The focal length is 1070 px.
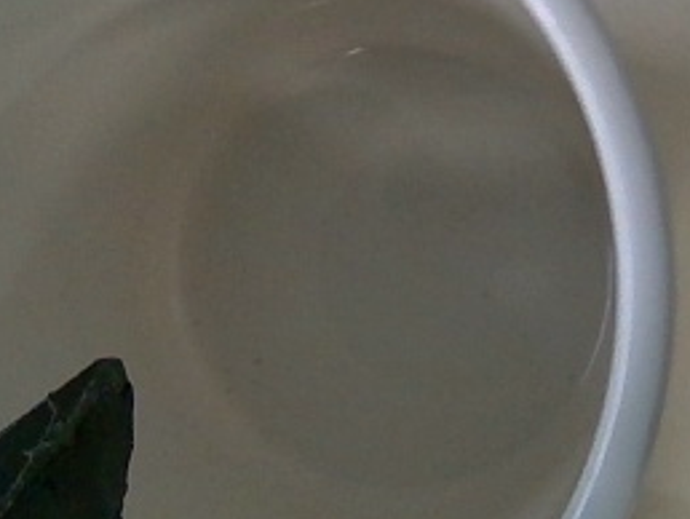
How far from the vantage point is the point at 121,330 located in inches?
6.41

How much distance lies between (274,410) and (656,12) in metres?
0.092

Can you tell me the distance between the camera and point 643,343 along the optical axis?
0.088 meters

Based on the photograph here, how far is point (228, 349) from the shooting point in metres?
0.186

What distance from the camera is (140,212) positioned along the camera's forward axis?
0.171 meters

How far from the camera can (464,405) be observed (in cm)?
17.7

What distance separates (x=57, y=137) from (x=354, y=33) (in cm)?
5.8

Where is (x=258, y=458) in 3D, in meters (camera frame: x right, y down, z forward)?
(-0.013, 0.031, 0.175)

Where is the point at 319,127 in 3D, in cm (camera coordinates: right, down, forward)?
(-0.4, -2.3, 18.6)

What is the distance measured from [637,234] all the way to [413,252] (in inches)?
3.73

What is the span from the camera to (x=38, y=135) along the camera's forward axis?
0.140m

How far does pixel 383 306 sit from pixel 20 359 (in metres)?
0.063

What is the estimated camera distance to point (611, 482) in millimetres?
90

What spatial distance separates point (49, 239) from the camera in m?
0.147

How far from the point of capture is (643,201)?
0.282 ft

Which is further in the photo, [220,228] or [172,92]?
[220,228]

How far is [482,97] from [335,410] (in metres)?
0.058

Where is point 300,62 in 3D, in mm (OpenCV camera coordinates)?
(-7, -34, 186)

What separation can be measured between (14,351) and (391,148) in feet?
0.235
